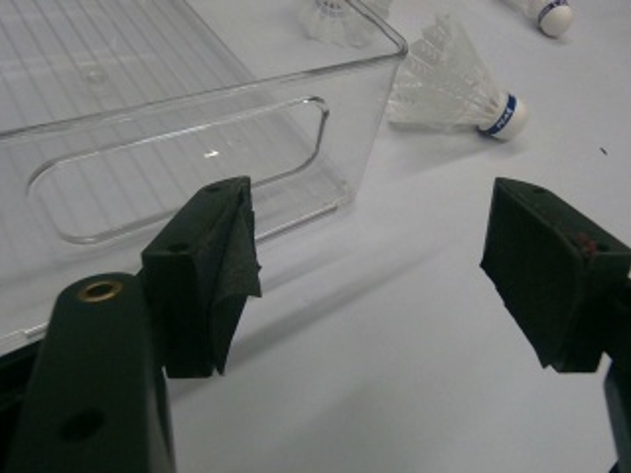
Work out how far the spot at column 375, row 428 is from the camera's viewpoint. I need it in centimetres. 14.6 centimetres.
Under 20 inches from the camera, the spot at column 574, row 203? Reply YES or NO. YES.
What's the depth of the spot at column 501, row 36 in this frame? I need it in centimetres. 35.0 centimetres.
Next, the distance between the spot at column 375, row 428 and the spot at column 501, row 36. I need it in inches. 13.5 inches.
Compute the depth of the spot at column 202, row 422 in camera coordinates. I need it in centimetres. 14.1 centimetres.
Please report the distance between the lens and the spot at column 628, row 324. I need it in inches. 2.8 inches.
